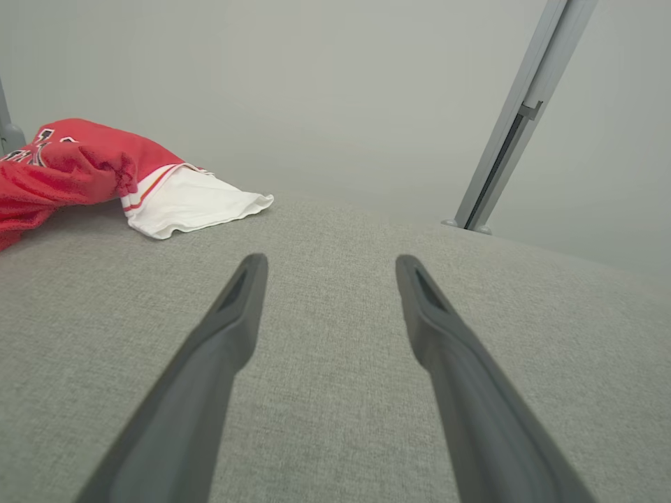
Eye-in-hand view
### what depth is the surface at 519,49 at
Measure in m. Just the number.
0.546

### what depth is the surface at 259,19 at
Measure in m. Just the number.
0.567

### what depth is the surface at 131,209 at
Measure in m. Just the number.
0.295

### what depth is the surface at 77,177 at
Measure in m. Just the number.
0.252

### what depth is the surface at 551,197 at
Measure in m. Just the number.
0.680

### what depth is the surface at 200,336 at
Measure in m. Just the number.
0.075

